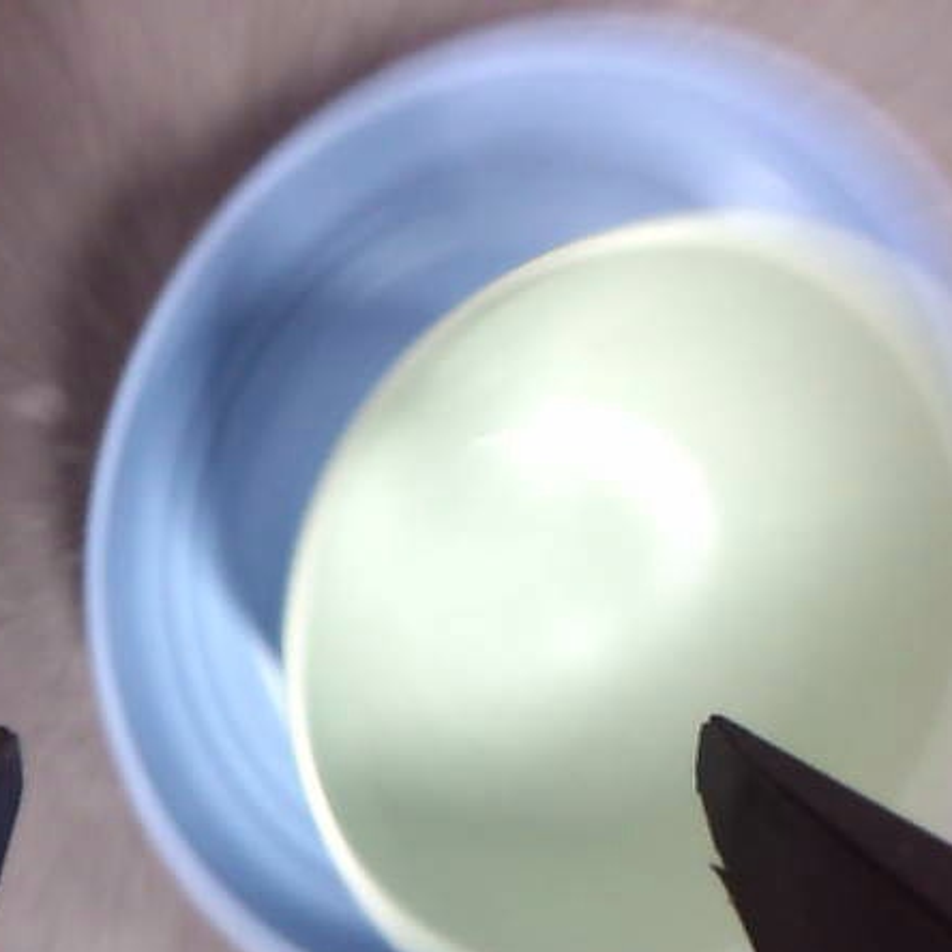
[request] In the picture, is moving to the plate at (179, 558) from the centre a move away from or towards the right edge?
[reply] away from
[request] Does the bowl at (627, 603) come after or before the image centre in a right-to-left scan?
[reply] before
